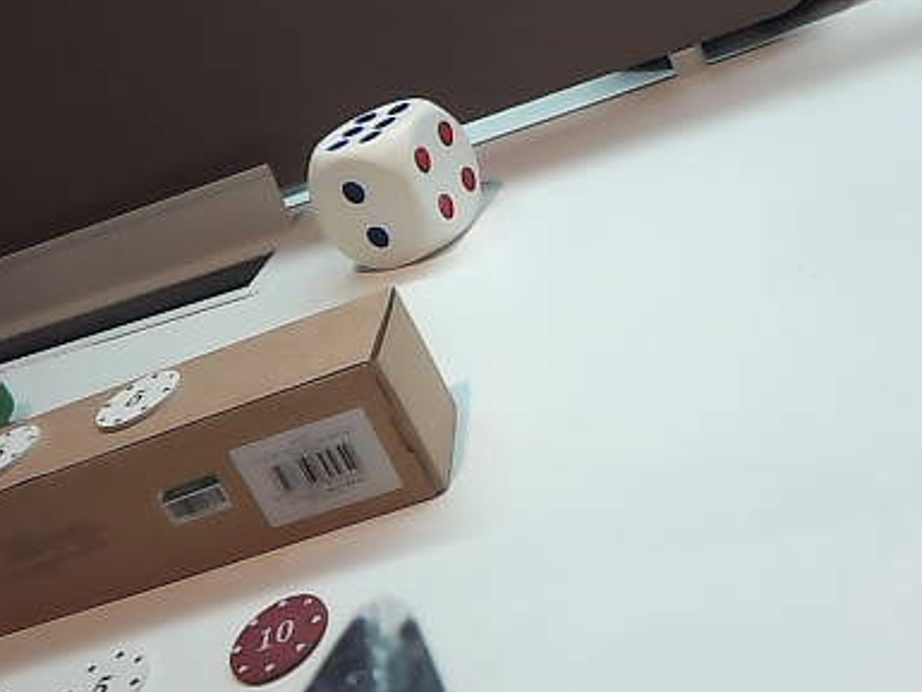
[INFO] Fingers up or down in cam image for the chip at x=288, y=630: down
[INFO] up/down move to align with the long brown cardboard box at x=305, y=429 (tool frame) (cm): down 22
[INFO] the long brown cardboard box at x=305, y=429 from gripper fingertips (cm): 35
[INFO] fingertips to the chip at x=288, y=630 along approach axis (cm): 19
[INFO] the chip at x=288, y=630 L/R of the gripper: left
